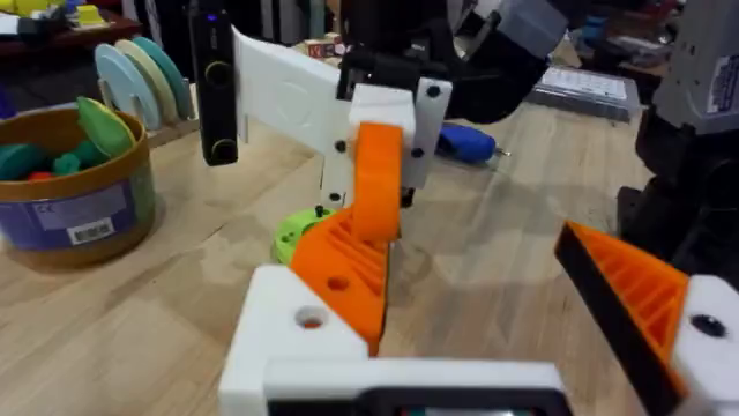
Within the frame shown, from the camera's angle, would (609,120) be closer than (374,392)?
No

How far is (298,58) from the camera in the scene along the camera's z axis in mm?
279

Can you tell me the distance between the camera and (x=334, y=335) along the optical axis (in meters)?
0.100

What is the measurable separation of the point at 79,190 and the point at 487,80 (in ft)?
1.066

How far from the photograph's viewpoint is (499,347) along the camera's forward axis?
0.342m

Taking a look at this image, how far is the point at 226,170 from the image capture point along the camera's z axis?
1.731ft

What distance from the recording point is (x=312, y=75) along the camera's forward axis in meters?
0.268

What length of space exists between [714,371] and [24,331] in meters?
0.414

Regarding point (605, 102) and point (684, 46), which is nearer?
point (684, 46)

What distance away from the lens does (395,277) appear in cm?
39.6

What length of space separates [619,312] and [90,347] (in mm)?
347

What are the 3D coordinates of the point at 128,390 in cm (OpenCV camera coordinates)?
(-16.4, 12.3, 29.1)

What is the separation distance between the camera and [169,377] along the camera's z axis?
0.985 ft

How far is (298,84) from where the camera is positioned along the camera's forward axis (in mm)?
276

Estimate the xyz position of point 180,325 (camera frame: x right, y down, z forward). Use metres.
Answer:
(-0.149, 0.091, 0.337)

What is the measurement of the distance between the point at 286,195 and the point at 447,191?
19.7 centimetres

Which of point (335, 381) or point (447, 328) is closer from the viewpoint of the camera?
point (335, 381)
